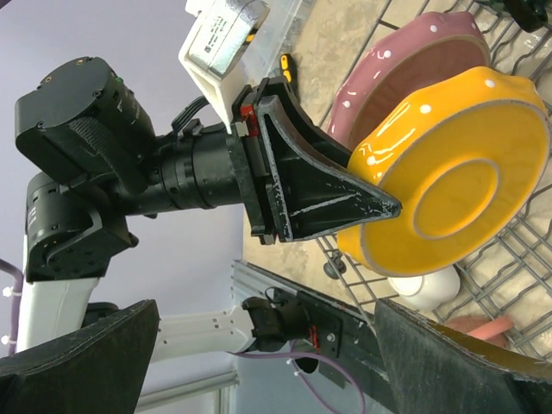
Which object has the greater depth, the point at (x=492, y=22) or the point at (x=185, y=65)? point at (x=492, y=22)
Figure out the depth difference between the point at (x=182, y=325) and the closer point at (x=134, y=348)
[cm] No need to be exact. 42
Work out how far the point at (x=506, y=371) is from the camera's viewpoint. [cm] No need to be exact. 7
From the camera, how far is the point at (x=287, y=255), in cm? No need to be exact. 77
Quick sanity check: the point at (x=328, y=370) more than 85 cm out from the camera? no
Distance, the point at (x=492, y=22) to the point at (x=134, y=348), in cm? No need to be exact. 49
